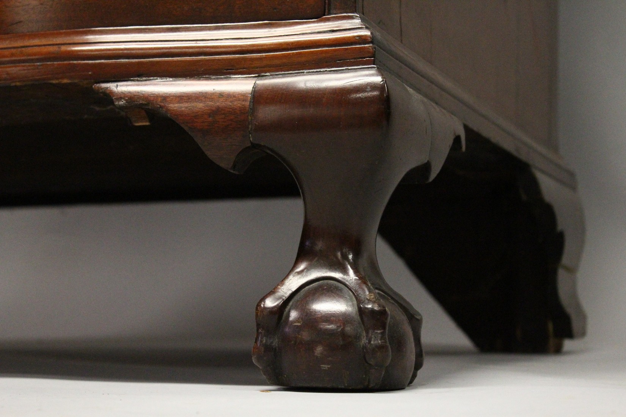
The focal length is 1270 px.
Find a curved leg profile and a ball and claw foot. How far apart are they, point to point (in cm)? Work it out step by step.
Curved leg profile: at (338, 209), depth: about 64.4 cm
Ball and claw foot: at (335, 340), depth: about 61.9 cm
Difference in the image plane: about 6.4 cm
Depth difference = 64.4 - 61.9 = 2.5 cm
Total distance = sqrt(difference in the image plane^2 + depth difference^2) = sqrt(6.4^2 + 2.5^2) = 6.9 cm
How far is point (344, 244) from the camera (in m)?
0.641
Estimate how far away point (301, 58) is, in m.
0.655
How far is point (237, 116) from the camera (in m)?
0.656
